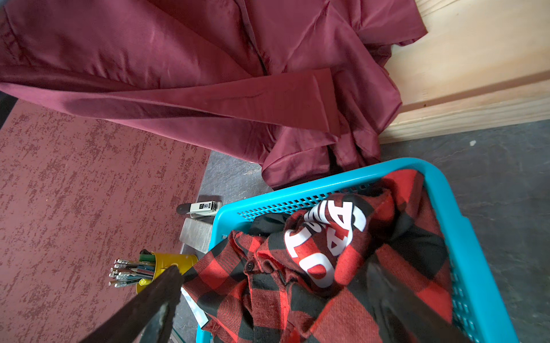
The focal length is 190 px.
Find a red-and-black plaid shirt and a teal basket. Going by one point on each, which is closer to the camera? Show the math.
Red-and-black plaid shirt: pixel (276, 288), depth ≈ 25.4 cm
Teal basket: pixel (480, 316), depth ≈ 13.8 cm
Compare the depths: 13.8 < 25.4
Answer: teal basket
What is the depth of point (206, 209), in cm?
53.2
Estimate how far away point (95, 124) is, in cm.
53.0
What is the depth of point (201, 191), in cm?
65.5
